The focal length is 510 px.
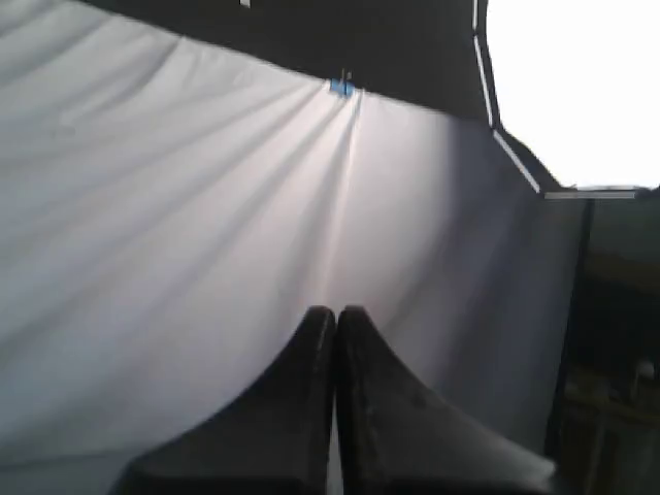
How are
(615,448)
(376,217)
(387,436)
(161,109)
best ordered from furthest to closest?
(615,448), (376,217), (161,109), (387,436)

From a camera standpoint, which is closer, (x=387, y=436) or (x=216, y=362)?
(x=387, y=436)

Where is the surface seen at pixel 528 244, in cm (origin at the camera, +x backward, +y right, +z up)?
(-113.5, 44.3, -3.9)

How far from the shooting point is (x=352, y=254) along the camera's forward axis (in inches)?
40.85

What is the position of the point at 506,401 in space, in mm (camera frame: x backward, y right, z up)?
(-1093, 379, -372)

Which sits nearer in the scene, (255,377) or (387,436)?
(387,436)

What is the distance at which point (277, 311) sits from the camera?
100.9 centimetres

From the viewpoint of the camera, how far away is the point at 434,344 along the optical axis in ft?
3.50

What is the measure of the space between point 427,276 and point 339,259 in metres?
0.19

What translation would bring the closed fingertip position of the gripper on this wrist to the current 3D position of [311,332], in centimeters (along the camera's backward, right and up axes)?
(2.0, -0.5, 1.3)

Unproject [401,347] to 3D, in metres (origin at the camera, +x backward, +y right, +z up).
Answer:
(-1.052, 0.150, -0.247)

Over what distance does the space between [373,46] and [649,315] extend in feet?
5.77

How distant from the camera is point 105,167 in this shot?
3.142 ft

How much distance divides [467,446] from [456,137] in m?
1.08

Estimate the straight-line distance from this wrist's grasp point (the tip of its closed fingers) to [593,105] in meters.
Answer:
0.67

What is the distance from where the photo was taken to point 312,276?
1022mm

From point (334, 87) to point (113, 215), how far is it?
496 mm

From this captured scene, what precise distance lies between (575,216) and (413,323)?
0.46 m

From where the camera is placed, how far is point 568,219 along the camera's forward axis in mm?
1161

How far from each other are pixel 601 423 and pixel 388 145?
2.43 m

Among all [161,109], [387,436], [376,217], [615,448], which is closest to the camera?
[387,436]

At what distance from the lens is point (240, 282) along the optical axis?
3.281 feet

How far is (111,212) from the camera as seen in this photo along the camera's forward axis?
964 millimetres

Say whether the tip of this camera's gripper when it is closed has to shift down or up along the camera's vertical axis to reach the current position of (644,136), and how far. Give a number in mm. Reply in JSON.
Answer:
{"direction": "up", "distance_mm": 145}

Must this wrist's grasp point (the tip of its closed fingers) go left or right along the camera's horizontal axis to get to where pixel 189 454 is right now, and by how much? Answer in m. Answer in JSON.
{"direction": "left", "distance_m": 0.017}

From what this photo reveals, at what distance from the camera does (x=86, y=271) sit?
961mm

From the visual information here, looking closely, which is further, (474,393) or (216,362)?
(474,393)
